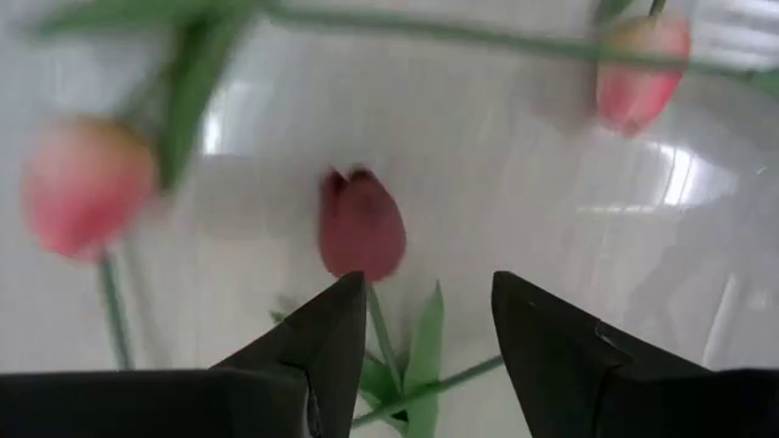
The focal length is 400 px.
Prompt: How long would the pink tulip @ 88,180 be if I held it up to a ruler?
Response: 4.2 cm

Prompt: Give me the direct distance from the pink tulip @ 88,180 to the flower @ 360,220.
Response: 9.0 cm

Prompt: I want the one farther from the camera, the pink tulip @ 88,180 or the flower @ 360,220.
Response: The flower

